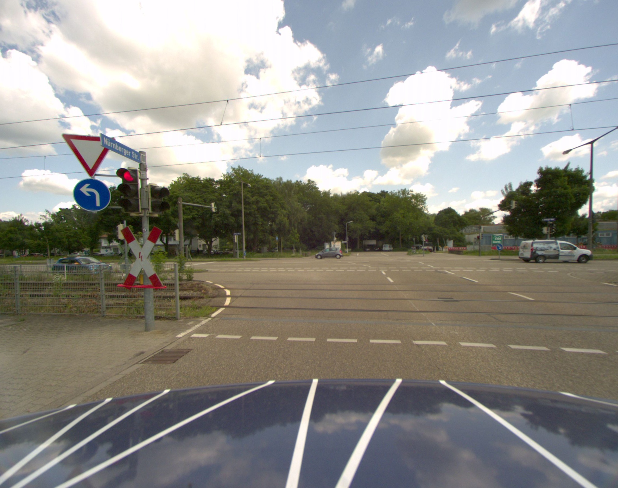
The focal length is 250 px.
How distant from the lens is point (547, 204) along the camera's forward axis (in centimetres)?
3124

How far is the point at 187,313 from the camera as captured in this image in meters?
6.29

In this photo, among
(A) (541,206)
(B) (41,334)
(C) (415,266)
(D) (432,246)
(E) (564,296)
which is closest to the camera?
(B) (41,334)

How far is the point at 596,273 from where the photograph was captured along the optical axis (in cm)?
1176

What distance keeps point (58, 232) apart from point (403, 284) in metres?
80.7

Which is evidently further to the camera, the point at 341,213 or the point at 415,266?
the point at 341,213

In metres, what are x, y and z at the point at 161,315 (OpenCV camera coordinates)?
(-3.36, 1.63, 5.64)

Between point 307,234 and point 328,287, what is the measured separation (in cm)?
5033

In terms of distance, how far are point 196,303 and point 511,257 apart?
74.2 feet

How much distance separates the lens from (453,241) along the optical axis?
58969mm

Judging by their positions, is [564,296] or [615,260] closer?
[564,296]

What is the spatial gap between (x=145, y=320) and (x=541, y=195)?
1844 inches

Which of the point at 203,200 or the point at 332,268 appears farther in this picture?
the point at 203,200

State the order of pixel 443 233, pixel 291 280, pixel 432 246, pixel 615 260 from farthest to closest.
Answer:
pixel 443 233 → pixel 432 246 → pixel 615 260 → pixel 291 280

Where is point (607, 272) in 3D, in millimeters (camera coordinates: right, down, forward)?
(15489, 1463, 12333)

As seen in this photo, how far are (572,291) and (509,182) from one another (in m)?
36.3

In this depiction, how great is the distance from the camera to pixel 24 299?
666cm

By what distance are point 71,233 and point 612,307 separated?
348ft

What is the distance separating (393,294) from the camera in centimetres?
824

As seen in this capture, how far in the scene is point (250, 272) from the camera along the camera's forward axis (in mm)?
17974

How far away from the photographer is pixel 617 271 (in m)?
12.5

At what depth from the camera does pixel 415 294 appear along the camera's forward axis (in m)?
8.10

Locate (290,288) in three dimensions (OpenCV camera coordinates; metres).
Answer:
(-0.79, 1.94, 10.59)
